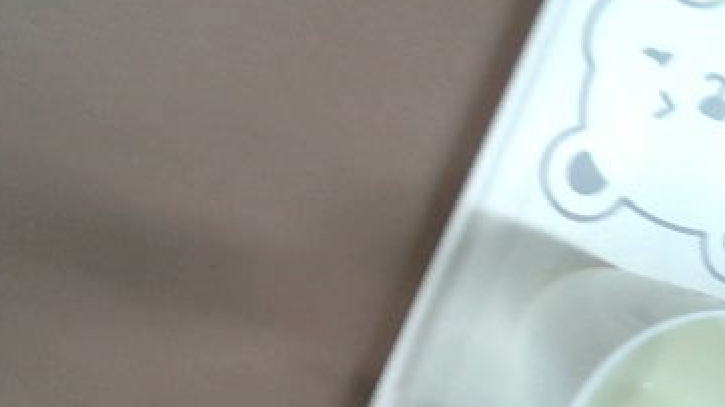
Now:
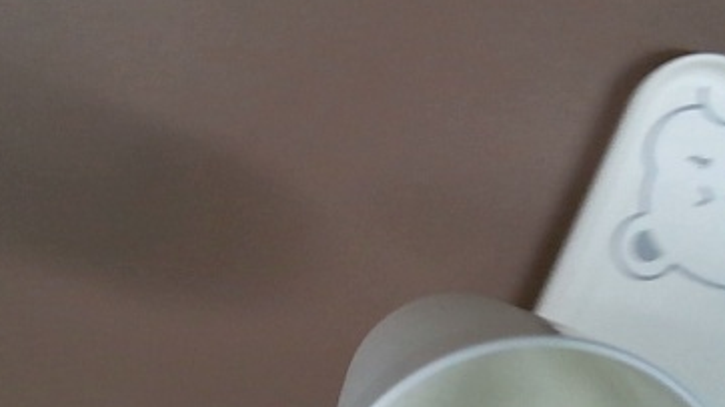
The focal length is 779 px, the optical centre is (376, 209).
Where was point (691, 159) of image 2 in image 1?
[646, 53]
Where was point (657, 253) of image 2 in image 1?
[601, 184]
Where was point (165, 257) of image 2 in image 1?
out of view
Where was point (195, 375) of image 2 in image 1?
out of view
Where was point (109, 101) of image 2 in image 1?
out of view
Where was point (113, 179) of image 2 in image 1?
out of view
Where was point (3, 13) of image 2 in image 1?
out of view
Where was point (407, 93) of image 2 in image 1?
out of view
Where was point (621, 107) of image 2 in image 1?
out of view
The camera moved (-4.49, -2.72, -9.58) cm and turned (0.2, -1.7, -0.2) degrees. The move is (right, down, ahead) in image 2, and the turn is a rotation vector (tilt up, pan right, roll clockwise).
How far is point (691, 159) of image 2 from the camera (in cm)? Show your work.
Match in image 1: (646, 53)
Lens distortion: small
Corrected for the turn = (646, 53) rotated by (-0.2, 1.7, 0.2) degrees = (673, 55)
Disparity in y = 55 - 159 = -104 px
Pixels from centre = 55 - 209 = -154 px
Depth = (focal length × move down - pixels from centre × move ahead) / disparity = (779 × (-2.72) - (-154) × (-9.58)) / (-104) = (-2118.88 - 1475.32) / (-104) = -3594.2 / (-104) = 34.6 cm
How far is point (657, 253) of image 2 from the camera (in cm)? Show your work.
Match in image 1: (601, 184)
Lens distortion: small
Corrected for the turn = (601, 184) rotated by (-0.2, 1.7, 0.2) degrees = (626, 187)
Disparity in y = 187 - 253 = -66 px
Pixels from centre = 187 - 209 = -22 px
Depth = (focal length × move down - pixels from centre × move ahead) / disparity = (779 × (-2.72) - (-22) × (-9.58)) / (-66) = (-2118.88 - 210.76) / (-66) = -2329.64 / (-66) = 35.3 cm
